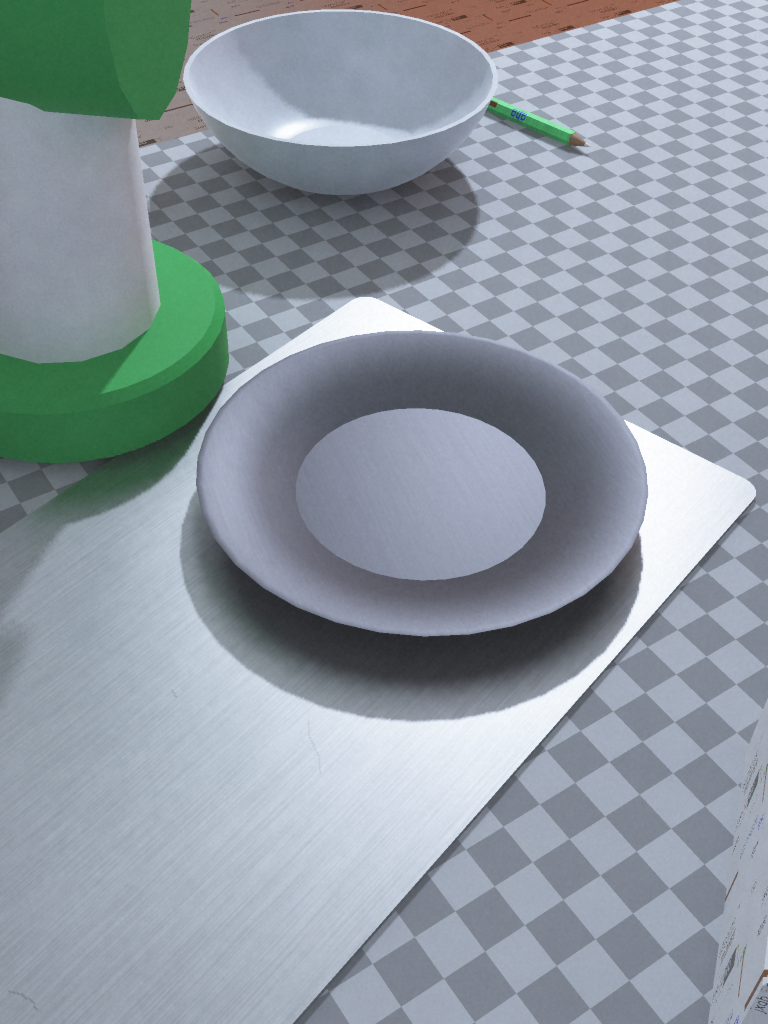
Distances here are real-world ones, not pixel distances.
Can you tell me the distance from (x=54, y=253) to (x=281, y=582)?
0.531ft

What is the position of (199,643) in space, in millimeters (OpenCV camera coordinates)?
(-69, 49, 443)

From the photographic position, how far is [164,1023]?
13.48 inches

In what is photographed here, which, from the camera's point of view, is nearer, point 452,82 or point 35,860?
point 35,860

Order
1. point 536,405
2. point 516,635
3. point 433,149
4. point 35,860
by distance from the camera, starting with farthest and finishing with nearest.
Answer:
point 433,149 > point 536,405 > point 516,635 > point 35,860

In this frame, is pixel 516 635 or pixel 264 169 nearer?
pixel 516 635

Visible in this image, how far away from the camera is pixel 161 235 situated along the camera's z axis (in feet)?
2.139

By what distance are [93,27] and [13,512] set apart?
202mm

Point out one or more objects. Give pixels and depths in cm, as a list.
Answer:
- plate (422, 483): 50.3 cm

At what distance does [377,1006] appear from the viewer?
1.148 ft

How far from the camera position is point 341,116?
745 millimetres

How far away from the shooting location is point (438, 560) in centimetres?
47.1

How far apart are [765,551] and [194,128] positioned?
7.408ft

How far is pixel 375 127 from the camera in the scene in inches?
29.05

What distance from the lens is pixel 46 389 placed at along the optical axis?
494 millimetres

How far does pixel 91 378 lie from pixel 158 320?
0.158 ft

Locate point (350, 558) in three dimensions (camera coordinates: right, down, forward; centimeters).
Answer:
(-1.3, 1.9, 47.0)

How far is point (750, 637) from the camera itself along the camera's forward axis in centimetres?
45.4
